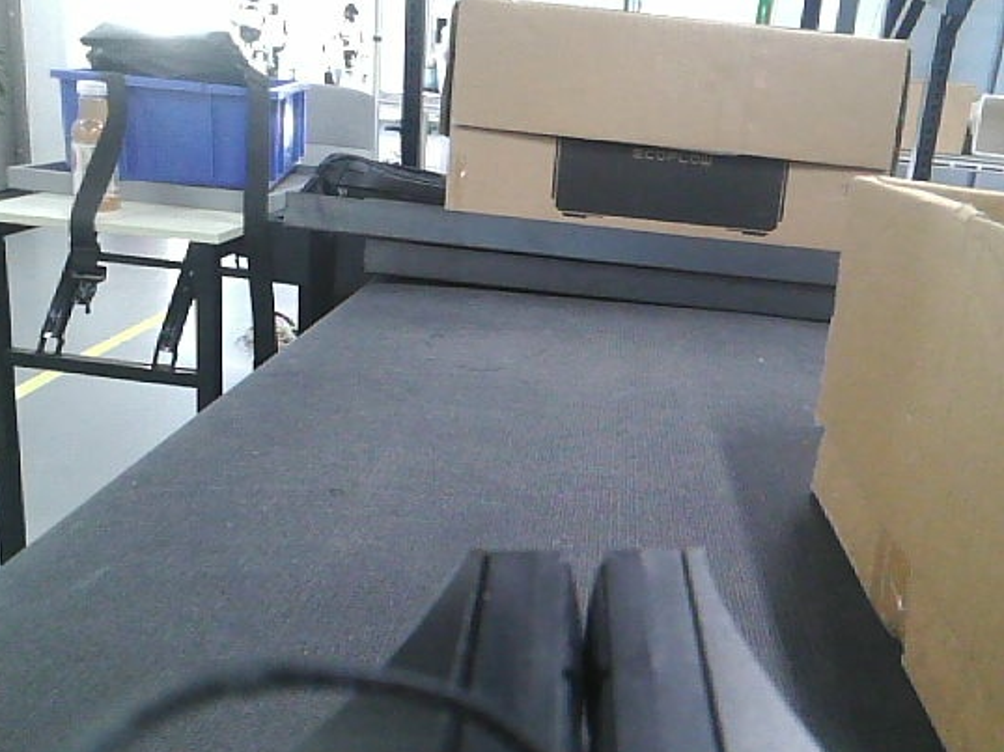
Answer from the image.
Input: How long is the carton at (594, 116), as best you can tell?
[A] 30.4 centimeters [B] 133.5 centimeters [C] 49.8 centimeters [D] 81.5 centimeters
Output: [C]
Input: Give me the range from the camera to the carton at (594, 116).
[A] 100.6 centimeters [B] 197.8 centimeters
Output: [A]
Input: Across, is the carton at (594, 116) bigger than 10 centimeters?
[A] Yes [B] No
Output: [A]
